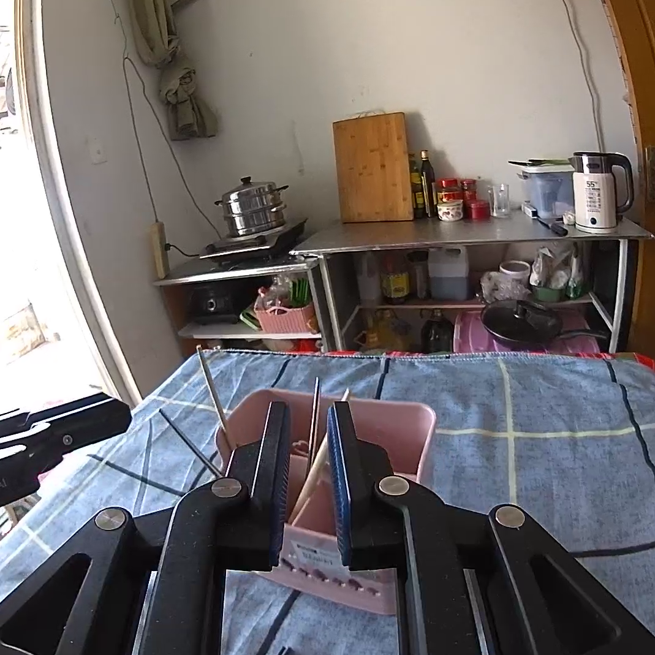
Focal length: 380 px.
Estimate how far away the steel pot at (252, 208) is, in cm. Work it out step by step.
Physical span: about 23.4 cm
Edges: (223, 212), (281, 197)
Apparent span = sqrt((281 - 223)^2 + (212 - 197)^2) = 60 px
Depth = focal length * physical span / apparent span = 380 * 23.4 / 60 = 148.2 cm
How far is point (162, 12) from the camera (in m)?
1.19
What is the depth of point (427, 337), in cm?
156.8
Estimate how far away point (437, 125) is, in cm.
128.2
